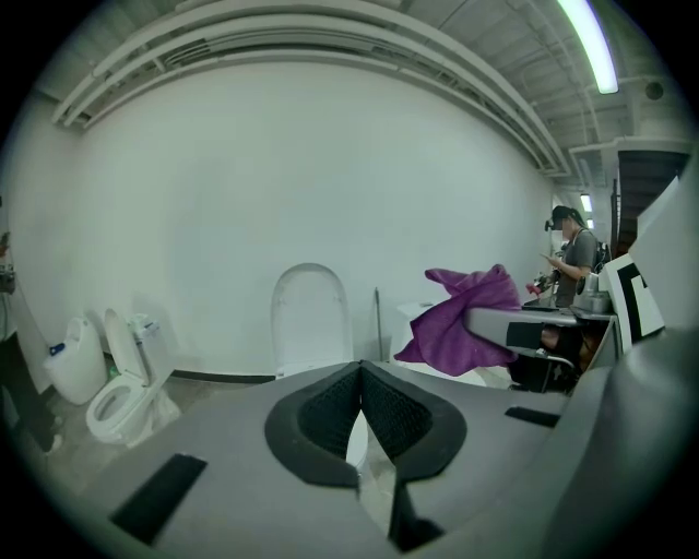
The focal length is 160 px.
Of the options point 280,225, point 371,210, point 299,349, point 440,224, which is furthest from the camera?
point 440,224

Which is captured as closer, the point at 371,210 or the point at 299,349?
the point at 299,349

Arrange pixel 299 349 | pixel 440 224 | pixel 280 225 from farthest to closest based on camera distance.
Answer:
pixel 440 224 > pixel 280 225 > pixel 299 349

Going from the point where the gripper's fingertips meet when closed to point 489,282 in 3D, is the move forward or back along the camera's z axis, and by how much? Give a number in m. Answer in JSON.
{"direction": "forward", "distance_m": 0.022}

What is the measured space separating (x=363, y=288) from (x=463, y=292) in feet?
3.45

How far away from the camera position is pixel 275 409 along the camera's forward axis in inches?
2.09

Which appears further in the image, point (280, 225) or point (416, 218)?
point (416, 218)

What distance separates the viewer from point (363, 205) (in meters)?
1.06

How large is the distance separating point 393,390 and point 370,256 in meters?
1.10

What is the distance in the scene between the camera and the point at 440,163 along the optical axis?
1.12 meters

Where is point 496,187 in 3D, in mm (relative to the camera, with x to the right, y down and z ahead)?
(1507, -999, 1322)

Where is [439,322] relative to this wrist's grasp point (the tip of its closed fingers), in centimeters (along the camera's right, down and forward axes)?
(7.3, -1.2, 3.8)

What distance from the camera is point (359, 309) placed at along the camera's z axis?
3.999ft

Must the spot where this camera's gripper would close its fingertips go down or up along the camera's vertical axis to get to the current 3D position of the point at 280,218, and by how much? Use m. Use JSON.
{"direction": "up", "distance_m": 0.437}

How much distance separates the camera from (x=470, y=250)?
4.493ft

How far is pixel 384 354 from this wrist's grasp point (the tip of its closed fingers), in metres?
1.39

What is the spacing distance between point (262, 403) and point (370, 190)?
47.40 inches

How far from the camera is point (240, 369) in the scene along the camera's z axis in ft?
3.54

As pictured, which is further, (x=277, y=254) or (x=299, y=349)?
(x=277, y=254)

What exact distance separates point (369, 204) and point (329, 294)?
678 millimetres

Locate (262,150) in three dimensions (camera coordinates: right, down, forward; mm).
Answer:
(-596, -830, 813)

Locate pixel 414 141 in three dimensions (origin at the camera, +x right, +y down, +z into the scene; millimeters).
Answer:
(455, -1085, 1031)

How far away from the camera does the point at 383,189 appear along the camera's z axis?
106.9 centimetres

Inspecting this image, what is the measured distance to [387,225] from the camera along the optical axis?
1.13 metres

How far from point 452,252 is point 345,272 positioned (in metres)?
0.95

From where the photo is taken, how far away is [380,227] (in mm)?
1124

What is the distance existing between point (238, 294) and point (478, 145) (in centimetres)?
251.3
